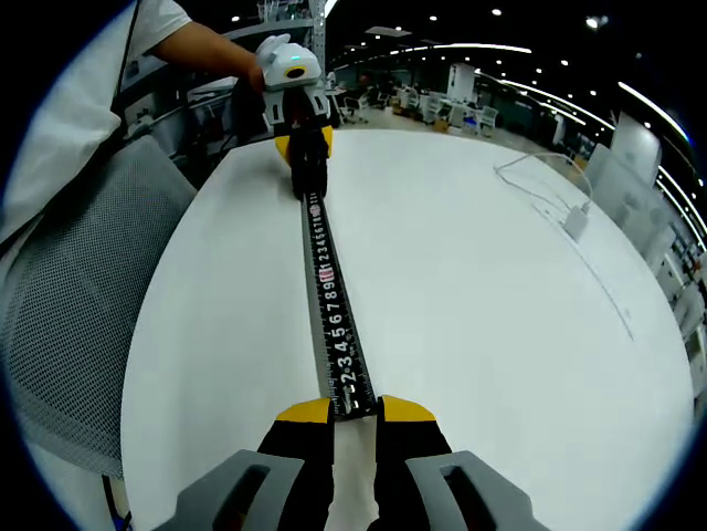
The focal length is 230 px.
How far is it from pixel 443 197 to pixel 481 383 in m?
0.249

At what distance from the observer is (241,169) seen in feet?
1.176

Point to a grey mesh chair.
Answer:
(78, 300)

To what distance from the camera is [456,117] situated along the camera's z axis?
2.852m

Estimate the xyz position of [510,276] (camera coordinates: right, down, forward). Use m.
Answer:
(0.161, -0.005, 0.205)

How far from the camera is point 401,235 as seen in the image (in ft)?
0.767

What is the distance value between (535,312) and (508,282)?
42 millimetres

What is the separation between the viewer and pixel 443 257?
216 millimetres

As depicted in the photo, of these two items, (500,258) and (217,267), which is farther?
(500,258)

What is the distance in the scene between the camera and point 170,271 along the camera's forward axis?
7.42 inches

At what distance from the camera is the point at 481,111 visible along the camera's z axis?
2737mm

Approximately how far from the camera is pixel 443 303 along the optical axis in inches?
7.11

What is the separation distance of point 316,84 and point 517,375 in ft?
1.387

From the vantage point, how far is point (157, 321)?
0.495 ft

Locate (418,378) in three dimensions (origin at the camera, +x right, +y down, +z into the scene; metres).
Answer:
(0.041, 0.064, 0.140)

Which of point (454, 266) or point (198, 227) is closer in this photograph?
point (454, 266)

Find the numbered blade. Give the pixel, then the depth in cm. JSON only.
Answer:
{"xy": [328, 321], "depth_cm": 15.5}

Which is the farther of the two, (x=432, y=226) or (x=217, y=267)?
(x=432, y=226)

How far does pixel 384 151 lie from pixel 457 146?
252 millimetres
